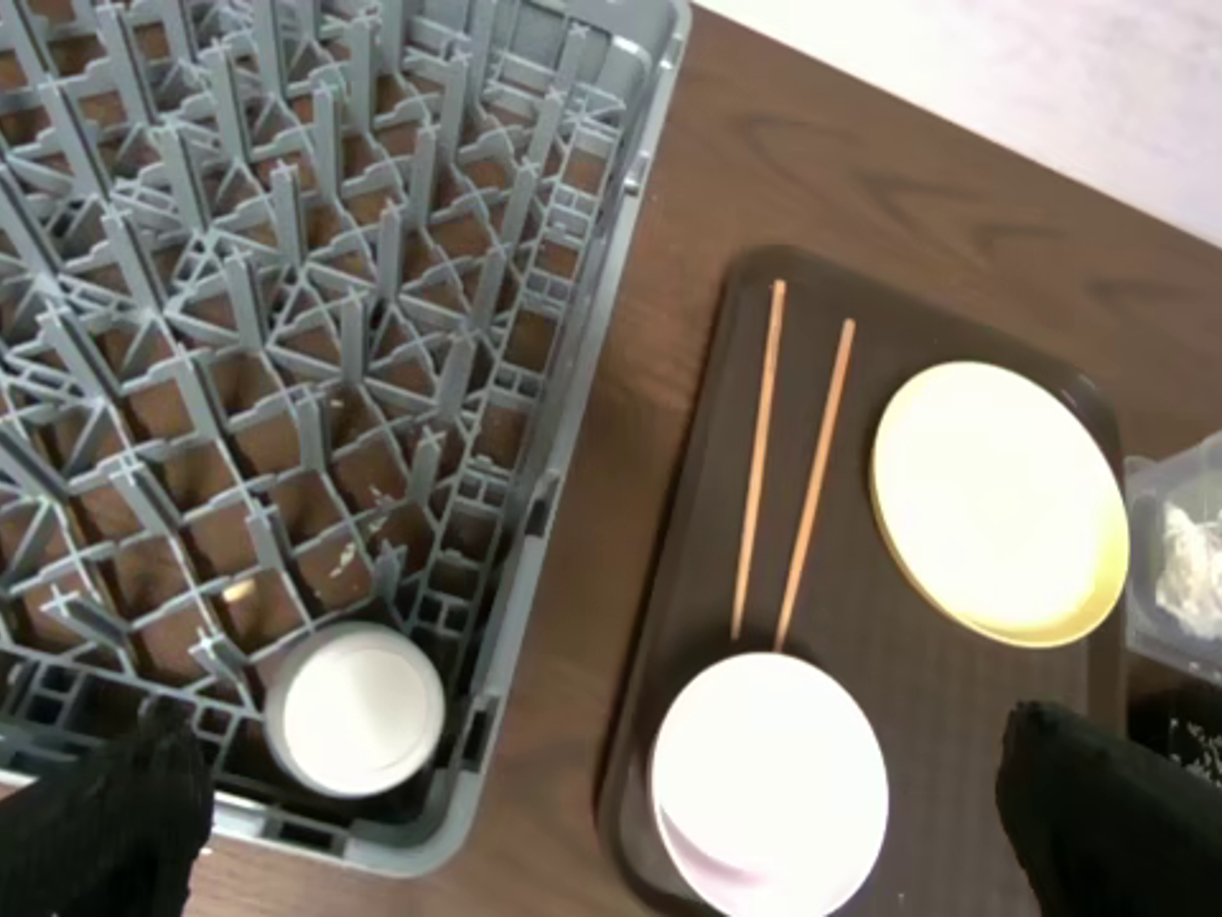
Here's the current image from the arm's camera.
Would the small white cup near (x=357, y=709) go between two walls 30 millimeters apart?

no

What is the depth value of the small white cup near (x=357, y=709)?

12 inches

